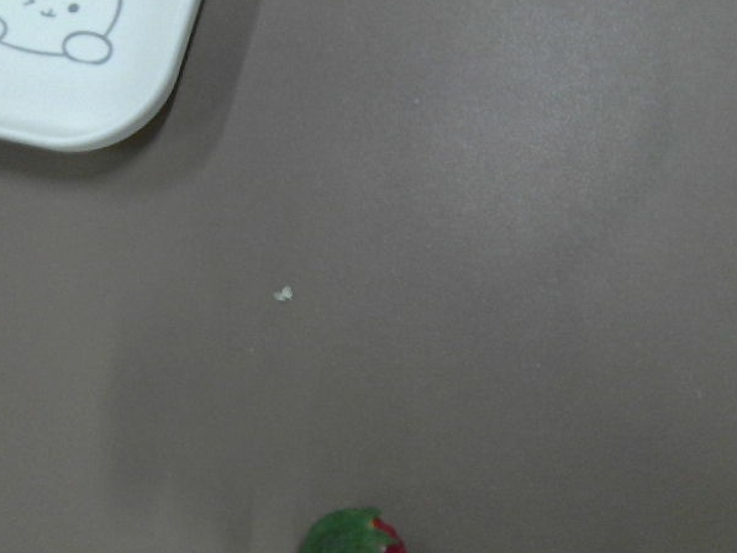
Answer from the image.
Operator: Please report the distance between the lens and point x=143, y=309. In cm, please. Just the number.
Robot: 18.7
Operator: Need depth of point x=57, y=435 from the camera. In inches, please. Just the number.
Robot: 7.1
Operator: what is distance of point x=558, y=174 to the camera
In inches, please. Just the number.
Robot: 7.6
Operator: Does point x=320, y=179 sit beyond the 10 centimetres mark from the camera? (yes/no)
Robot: Yes
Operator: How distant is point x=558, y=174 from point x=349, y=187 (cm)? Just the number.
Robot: 7.0
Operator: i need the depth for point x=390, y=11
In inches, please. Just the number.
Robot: 8.1
